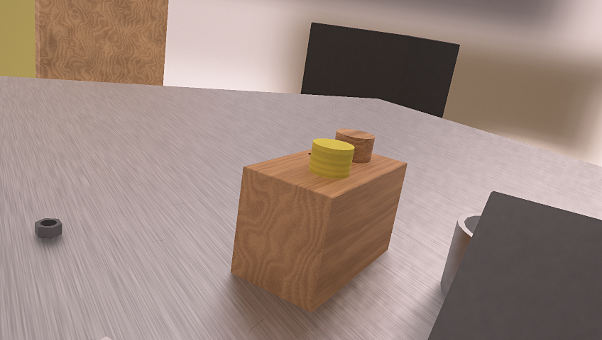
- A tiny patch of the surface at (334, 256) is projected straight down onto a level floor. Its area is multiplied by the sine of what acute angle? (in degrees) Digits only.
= 0
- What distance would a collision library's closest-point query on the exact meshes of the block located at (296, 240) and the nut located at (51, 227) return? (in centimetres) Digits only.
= 10.5
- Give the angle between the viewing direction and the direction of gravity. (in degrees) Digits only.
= 73
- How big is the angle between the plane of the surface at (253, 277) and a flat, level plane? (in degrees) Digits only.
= 90
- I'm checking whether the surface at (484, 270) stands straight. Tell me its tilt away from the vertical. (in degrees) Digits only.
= 90
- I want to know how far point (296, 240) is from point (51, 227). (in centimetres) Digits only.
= 14.5
